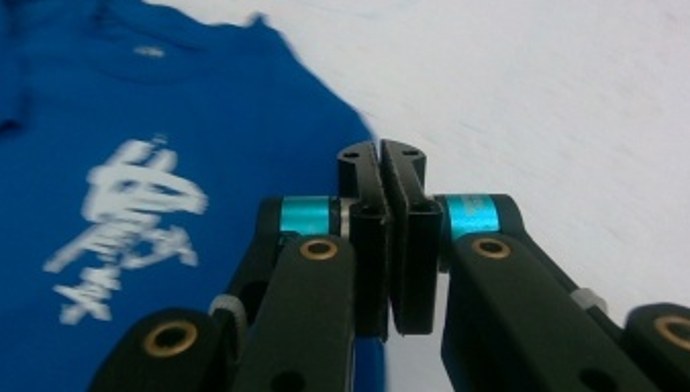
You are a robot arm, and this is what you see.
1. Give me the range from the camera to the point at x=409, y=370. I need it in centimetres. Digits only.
16.4
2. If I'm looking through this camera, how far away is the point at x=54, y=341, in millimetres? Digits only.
178
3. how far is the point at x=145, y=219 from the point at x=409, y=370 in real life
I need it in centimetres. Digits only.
13.2
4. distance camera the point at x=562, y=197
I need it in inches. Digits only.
7.5
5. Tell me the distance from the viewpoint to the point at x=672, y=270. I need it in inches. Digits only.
6.8
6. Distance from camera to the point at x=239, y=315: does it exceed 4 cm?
yes
